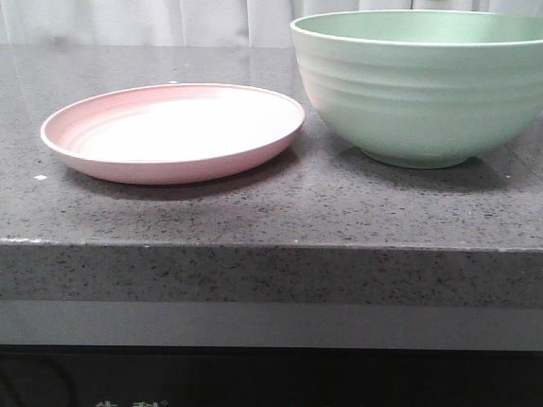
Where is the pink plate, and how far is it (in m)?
(111, 135), 0.400 m
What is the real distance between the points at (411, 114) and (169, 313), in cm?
19.4
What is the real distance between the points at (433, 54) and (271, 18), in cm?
61.1
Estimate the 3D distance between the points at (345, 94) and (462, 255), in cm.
11.9
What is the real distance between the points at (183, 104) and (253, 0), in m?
0.419
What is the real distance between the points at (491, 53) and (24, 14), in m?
0.855
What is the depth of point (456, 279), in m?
0.257
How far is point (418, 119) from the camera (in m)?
0.278
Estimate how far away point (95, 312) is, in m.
0.294
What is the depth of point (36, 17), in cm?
82.5
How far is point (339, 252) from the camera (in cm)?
25.1
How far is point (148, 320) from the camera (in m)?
0.297
